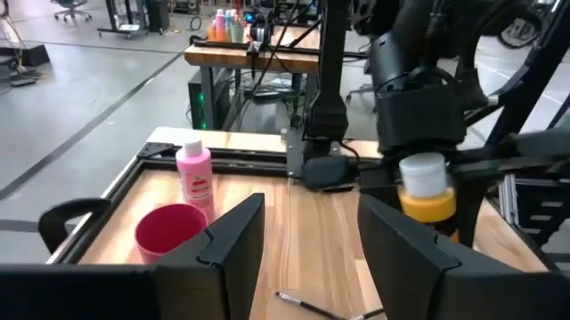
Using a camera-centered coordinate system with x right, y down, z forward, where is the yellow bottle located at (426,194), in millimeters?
(92, 21, 190)
